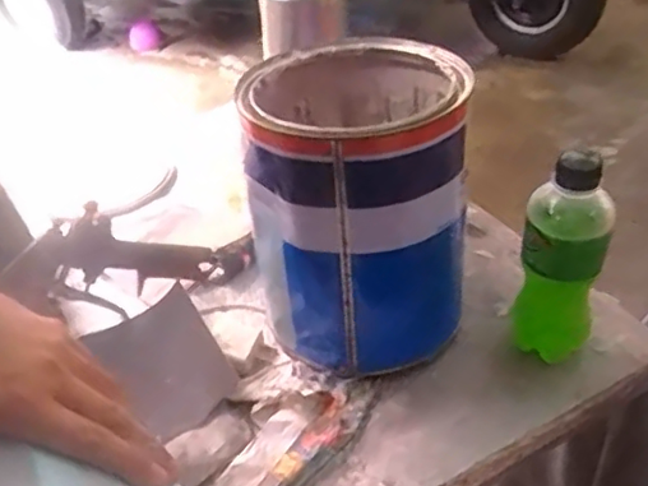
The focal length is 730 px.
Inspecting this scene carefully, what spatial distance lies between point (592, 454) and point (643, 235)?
4.133ft

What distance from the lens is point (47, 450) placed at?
402mm

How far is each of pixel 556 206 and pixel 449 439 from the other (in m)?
0.181

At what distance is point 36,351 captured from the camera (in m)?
0.423

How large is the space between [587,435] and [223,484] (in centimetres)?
36.4

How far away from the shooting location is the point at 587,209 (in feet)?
1.629

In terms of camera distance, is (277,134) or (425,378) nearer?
(277,134)

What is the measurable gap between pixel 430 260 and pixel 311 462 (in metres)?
0.199

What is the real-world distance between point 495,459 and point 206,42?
2504 mm

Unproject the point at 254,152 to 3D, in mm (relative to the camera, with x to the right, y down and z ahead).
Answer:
(-48, -63, 505)

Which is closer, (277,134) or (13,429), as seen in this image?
(13,429)

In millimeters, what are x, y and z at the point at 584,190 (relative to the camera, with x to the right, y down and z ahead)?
(173, -35, 490)

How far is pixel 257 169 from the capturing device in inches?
19.95

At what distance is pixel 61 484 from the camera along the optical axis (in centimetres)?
39.6

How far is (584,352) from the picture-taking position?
1.896 feet

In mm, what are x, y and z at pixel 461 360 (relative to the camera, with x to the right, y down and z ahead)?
(109, 94, 584)

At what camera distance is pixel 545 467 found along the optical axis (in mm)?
696

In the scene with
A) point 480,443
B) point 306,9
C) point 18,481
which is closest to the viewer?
point 18,481

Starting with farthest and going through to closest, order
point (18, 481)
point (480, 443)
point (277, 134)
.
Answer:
point (480, 443) > point (277, 134) > point (18, 481)

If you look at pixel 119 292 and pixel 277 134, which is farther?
pixel 119 292

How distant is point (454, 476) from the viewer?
49.5 centimetres

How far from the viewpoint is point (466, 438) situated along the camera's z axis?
52.5 centimetres

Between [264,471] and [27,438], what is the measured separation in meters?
0.167
